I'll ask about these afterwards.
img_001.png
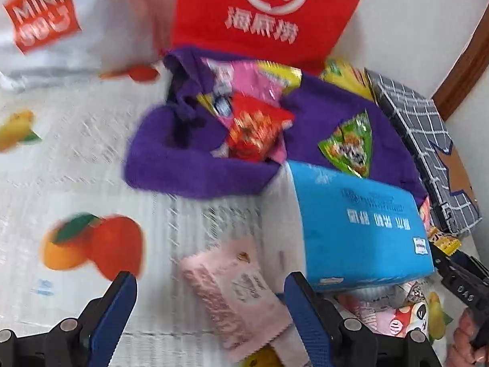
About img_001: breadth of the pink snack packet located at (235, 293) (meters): 0.043
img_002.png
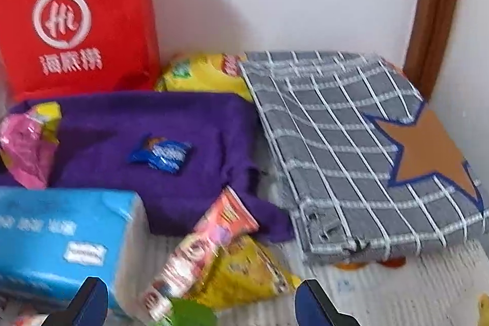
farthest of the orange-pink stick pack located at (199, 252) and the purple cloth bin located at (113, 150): purple cloth bin
